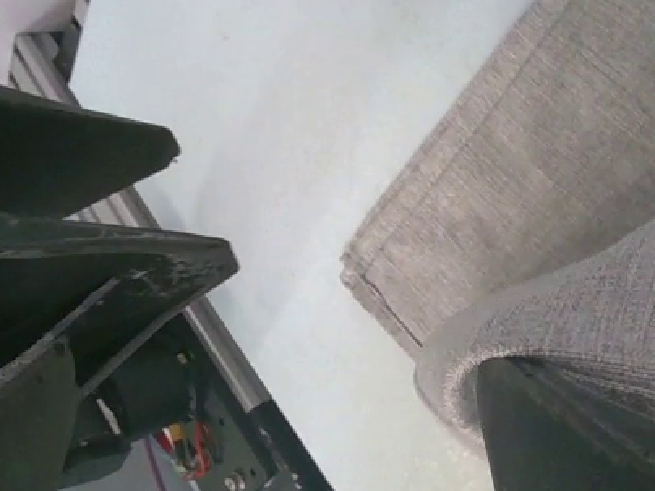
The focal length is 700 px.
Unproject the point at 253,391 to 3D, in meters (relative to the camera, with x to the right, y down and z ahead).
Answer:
(-0.050, 0.097, 0.458)

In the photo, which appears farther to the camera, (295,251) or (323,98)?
(295,251)

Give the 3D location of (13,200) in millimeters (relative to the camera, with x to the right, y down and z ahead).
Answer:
(-115, -17, 249)

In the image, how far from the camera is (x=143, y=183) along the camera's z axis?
0.486m

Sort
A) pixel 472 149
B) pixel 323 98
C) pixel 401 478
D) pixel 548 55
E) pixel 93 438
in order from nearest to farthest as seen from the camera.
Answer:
pixel 548 55 < pixel 472 149 < pixel 323 98 < pixel 401 478 < pixel 93 438

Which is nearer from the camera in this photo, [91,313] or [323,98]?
[91,313]

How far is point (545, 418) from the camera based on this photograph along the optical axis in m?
0.111

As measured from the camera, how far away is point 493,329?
139 mm

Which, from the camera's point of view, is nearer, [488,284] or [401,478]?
[488,284]

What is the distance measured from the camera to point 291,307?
15.89 inches

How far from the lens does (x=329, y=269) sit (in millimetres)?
374

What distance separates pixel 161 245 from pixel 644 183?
16.7 centimetres

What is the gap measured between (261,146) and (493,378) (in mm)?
273

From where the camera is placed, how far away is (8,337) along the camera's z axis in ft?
0.612

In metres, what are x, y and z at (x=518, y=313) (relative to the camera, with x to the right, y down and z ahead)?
(0.036, 0.013, 0.137)

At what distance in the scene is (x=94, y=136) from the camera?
249 millimetres

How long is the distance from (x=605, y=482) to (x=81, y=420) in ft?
1.192

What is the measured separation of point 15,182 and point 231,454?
0.937ft

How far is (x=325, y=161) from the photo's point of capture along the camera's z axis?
0.357 meters

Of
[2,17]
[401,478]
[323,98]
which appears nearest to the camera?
[323,98]

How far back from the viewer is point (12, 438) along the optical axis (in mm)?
108

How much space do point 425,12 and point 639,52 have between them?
0.089 m

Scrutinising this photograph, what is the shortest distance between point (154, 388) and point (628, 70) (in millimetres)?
338
